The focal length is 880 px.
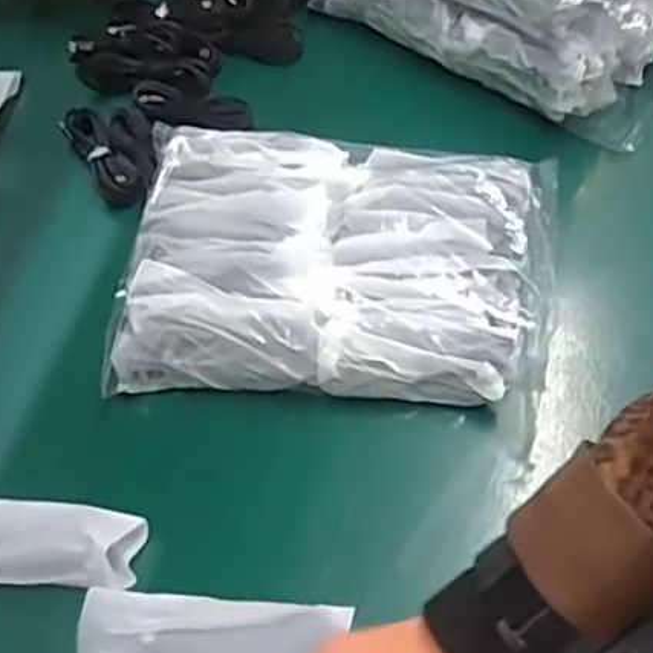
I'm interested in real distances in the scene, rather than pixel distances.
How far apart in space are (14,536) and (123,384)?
0.402 feet

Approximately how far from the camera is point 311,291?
58.7 cm

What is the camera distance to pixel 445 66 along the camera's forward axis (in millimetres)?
764

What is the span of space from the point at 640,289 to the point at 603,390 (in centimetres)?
9.2

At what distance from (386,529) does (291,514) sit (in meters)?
0.064

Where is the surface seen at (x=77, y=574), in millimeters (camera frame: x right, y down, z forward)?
(-154, 153, 546)

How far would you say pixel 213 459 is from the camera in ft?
1.970

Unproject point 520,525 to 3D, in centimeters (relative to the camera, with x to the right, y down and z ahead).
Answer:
(9.1, 9.3, 40.8)

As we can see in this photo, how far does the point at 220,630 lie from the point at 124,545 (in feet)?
0.298

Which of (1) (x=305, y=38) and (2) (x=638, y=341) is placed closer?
(2) (x=638, y=341)

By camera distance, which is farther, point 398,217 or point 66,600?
point 398,217

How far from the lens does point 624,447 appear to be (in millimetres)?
395

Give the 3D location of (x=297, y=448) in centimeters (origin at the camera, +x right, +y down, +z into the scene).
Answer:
(-1.9, 8.3, 59.4)

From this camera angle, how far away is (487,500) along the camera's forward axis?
1.850 ft

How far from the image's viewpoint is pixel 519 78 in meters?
0.718

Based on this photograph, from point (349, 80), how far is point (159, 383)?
1.102 feet

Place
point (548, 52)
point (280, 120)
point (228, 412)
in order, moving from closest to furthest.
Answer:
1. point (228, 412)
2. point (548, 52)
3. point (280, 120)

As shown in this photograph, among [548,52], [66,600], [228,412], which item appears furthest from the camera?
[548,52]

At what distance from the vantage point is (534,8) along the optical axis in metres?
0.660

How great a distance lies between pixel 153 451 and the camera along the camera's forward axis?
0.611 m

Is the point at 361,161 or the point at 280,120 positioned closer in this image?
the point at 361,161

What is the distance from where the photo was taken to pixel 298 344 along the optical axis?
0.584 meters

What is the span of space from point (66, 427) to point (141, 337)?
0.316ft
